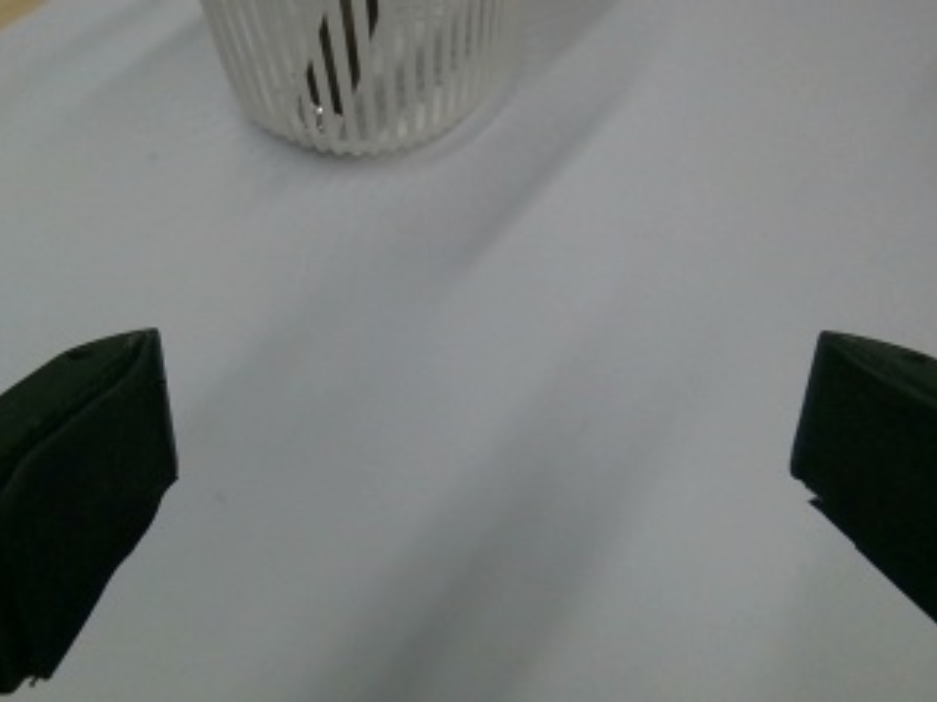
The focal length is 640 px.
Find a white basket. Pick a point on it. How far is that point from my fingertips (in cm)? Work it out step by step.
Where the fingertips would meet: at (496, 362), depth ≈ 11.2 cm
White basket: at (358, 74), depth ≈ 20.6 cm
Forward = object depth − fingertip depth = 20.6 − 11.2 = 9.4 cm
Right of the fingertips ≈ -3.6 cm
Down from the fingertips ≈ -9.2 cm
Total distance = √(forward² + right² + down²) = √(9.4² + (-3.6)² + (-9.2)²) = 13.6 cm
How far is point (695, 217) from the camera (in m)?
0.23
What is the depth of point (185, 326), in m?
0.21
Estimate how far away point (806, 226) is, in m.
0.23
